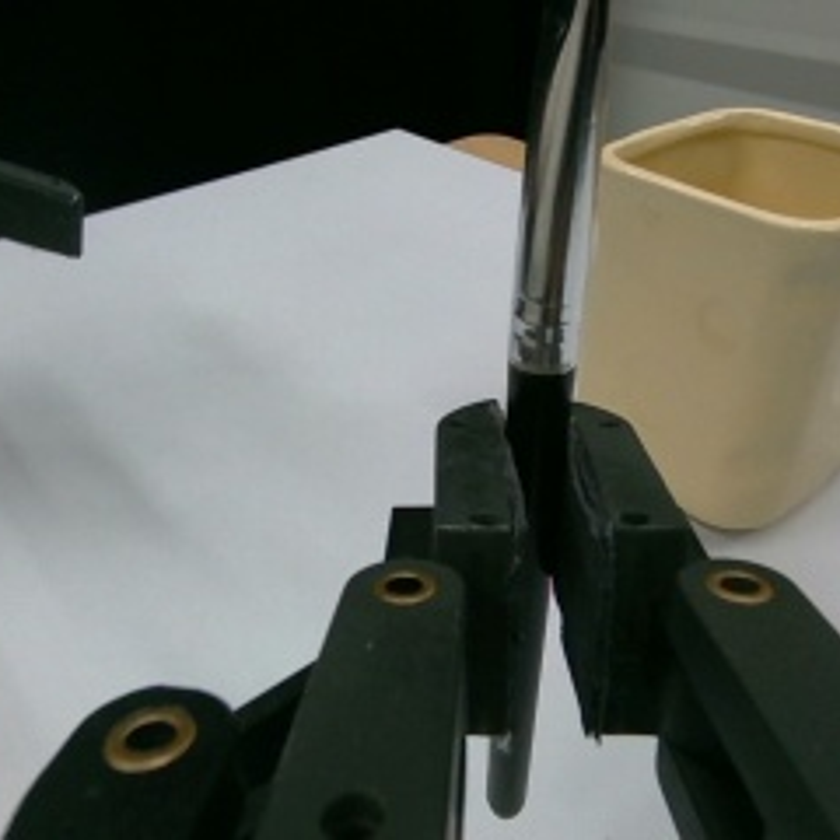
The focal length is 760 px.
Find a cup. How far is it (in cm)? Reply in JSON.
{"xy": [778, 187], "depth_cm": 25.6}
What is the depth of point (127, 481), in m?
0.276
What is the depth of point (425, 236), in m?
0.442
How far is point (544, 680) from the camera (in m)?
0.207
